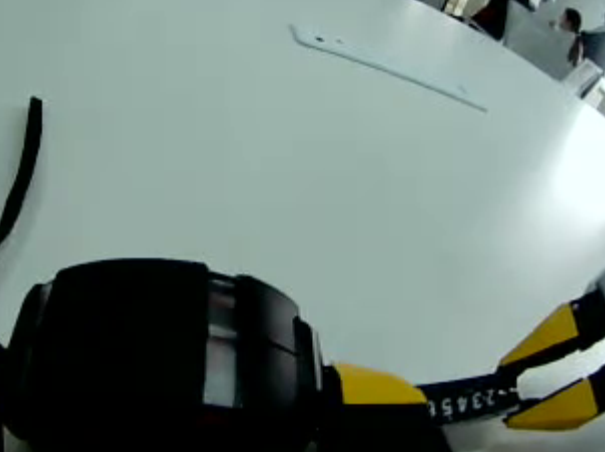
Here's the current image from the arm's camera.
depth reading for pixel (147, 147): 23.7 centimetres
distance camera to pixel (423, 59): 60.0 centimetres
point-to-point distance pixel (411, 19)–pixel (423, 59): 26.4 centimetres
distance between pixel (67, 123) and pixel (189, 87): 10.4 centimetres
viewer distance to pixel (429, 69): 57.0 centimetres
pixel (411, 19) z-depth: 79.5 centimetres
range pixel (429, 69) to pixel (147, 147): 47.1 centimetres
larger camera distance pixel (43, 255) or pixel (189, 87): pixel (189, 87)
